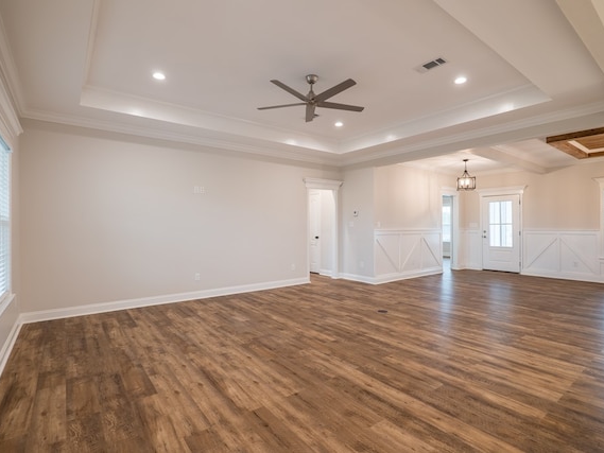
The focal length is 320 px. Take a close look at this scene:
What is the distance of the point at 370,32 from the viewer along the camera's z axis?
2946 mm

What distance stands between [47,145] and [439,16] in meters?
4.92

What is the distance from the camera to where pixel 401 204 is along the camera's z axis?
7610 millimetres

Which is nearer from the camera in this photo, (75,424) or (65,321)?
(75,424)

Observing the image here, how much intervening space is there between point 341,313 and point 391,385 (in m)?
2.12

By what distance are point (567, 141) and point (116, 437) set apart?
7.25m

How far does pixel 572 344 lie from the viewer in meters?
3.40

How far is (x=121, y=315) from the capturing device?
455 cm

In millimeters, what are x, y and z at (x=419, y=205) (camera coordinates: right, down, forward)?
(2931, -530, 8081)

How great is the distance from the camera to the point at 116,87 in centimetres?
407

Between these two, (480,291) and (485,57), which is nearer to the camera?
(485,57)

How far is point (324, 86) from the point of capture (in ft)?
13.2

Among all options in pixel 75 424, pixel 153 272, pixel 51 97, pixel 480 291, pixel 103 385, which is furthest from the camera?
pixel 480 291

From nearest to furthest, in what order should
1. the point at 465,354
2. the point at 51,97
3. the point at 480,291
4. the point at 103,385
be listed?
the point at 103,385 < the point at 465,354 < the point at 51,97 < the point at 480,291

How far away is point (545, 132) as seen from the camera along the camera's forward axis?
14.7 feet

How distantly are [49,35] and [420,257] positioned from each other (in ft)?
25.5

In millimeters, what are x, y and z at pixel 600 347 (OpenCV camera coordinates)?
(3040, 1233, 3308)

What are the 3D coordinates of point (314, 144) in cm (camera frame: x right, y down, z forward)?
(25, -161, 639)

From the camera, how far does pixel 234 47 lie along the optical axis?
10.4 ft

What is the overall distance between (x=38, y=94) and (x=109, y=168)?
4.06ft

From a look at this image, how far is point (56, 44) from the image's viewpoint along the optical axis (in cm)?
276

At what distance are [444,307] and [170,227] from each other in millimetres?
4500

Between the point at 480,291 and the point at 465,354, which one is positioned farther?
the point at 480,291
